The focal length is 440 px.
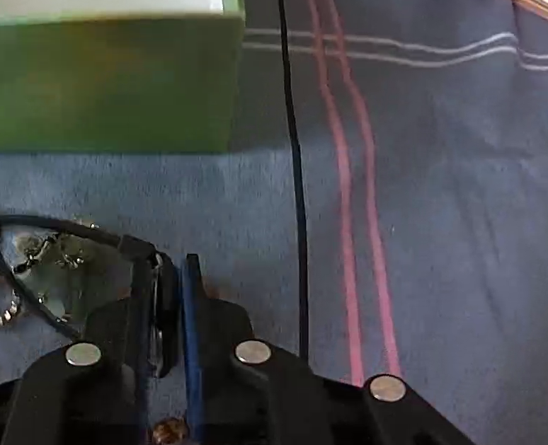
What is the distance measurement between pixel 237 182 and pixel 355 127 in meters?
0.065

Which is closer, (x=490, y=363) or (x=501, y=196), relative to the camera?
(x=490, y=363)

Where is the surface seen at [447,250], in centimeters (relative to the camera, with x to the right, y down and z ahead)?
(8.1, 1.5, 19.1)

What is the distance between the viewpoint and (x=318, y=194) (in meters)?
0.188

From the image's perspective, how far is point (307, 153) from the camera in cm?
19.6

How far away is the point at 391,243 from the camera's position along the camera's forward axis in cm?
18.6

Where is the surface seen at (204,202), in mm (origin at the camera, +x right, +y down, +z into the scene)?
(-29, -8, 180)

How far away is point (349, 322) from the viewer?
16.6 centimetres

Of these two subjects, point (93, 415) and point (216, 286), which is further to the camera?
point (216, 286)

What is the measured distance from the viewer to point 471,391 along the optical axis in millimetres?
160

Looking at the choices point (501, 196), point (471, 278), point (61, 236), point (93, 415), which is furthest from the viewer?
point (501, 196)

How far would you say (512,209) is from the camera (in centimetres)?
21.0

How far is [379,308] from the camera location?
172 millimetres

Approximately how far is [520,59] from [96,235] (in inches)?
11.54

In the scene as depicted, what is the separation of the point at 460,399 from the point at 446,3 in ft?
0.875

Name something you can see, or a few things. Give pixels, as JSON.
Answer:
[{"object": "black cable", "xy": [289, 99]}]

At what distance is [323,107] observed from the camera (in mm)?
214

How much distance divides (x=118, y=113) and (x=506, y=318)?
0.193 m
